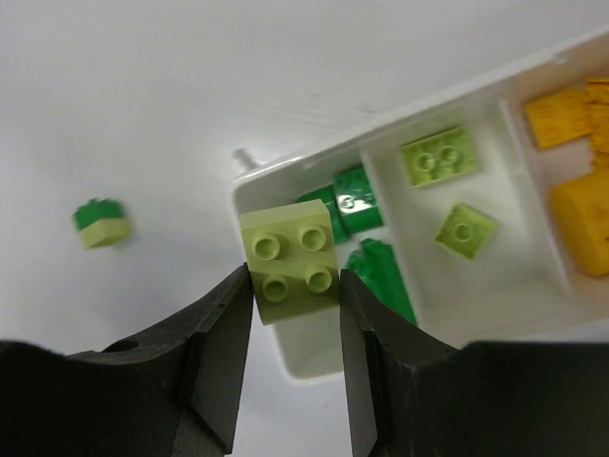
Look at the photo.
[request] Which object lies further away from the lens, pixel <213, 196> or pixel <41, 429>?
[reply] Pixel <213, 196>
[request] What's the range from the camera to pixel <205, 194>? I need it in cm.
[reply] 36.9 cm
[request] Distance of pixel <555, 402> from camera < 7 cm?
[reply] Yes
